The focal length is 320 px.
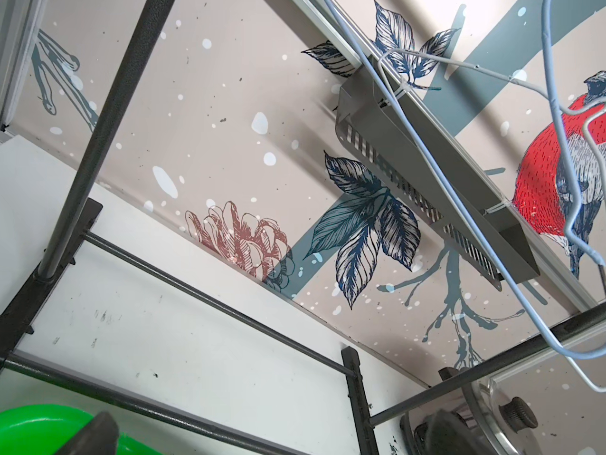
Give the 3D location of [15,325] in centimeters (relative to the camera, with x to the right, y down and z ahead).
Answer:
(-29.2, 9.4, 29.2)

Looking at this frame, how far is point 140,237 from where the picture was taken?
514 mm

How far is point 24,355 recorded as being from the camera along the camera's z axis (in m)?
0.298

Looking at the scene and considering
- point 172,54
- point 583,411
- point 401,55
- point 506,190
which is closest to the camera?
point 172,54

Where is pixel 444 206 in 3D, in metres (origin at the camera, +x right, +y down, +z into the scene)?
(0.188, -0.026, 0.458)

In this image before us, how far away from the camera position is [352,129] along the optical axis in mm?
407

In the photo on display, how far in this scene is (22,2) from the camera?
1.318 feet

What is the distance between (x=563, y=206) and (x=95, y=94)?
2.851 ft

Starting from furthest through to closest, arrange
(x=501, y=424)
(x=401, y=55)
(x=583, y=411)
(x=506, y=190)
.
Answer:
(x=583, y=411) → (x=506, y=190) → (x=501, y=424) → (x=401, y=55)

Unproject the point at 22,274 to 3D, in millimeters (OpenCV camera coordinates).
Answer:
(-332, 52, 344)

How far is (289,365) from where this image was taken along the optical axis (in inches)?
22.69

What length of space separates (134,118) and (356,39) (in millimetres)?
363

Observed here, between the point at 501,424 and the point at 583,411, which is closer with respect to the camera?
the point at 501,424

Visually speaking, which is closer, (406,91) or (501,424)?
(406,91)

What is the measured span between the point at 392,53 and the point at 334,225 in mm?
294

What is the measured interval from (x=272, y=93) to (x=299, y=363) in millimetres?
449

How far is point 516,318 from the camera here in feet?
2.778

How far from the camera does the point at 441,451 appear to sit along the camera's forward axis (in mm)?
89

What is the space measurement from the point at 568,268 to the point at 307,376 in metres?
0.619

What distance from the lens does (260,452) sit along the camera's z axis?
0.422 m

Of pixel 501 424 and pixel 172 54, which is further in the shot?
pixel 501 424

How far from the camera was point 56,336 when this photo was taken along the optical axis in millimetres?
330

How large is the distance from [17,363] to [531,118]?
783 mm
